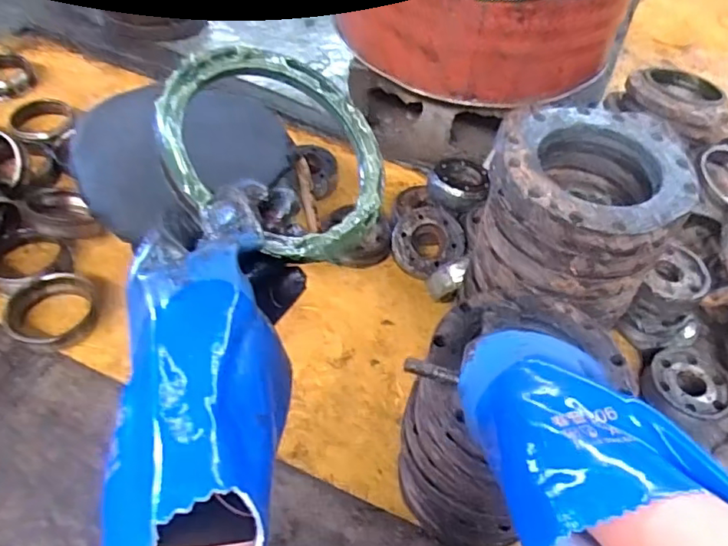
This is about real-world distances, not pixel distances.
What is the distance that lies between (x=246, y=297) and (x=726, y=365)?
905 mm

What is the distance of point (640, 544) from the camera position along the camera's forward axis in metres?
0.27

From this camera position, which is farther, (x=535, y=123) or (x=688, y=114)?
(x=688, y=114)

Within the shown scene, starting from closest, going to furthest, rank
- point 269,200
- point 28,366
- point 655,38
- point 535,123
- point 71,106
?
point 269,200 < point 535,123 < point 28,366 < point 71,106 < point 655,38

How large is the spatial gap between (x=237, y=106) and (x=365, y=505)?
0.58 m

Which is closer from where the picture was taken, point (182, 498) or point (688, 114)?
point (182, 498)

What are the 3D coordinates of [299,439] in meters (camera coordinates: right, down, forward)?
(-0.092, 0.236, 0.817)

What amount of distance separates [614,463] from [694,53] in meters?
1.66

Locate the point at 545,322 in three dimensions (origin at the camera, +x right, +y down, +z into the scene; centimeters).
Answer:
(19.3, 5.2, 61.0)

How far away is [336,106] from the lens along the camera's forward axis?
16.61 inches

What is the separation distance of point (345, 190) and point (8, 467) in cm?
71.8

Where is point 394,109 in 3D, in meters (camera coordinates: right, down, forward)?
(0.064, -0.345, 1.213)

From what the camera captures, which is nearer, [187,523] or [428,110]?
[187,523]

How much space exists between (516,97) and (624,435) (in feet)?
2.71

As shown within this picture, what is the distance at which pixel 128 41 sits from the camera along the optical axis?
4.362 feet

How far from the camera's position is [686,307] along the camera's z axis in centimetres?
87.2

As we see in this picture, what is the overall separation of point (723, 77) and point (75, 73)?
1.61m

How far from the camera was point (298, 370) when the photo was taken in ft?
2.94

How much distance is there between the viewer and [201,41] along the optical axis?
1.42 metres

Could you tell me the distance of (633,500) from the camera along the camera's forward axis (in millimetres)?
271

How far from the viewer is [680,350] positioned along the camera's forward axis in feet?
2.98

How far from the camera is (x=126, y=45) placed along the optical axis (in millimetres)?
1324

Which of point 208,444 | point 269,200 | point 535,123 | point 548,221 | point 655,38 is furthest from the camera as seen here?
point 655,38
